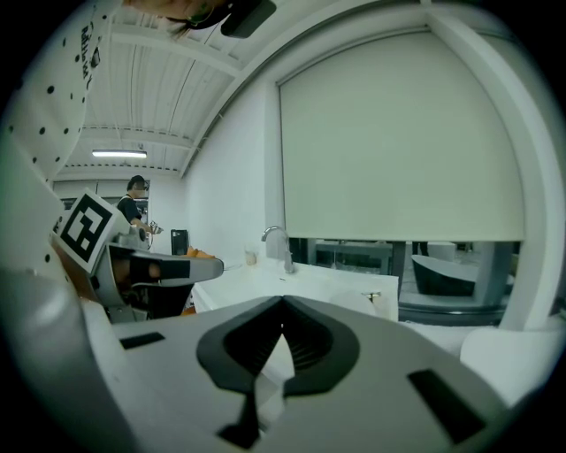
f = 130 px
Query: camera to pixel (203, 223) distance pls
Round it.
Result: About 186 centimetres
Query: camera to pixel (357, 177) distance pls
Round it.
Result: About 66 centimetres
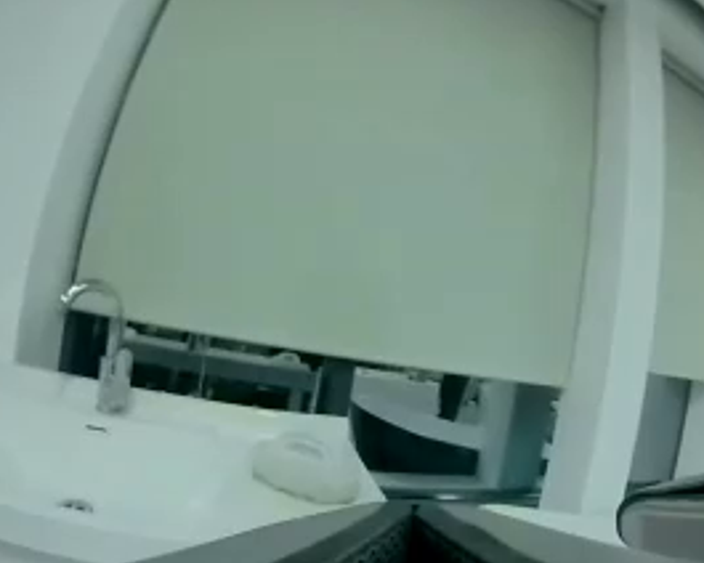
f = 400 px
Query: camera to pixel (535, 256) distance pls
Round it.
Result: About 121 centimetres
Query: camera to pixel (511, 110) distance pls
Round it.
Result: About 122 centimetres
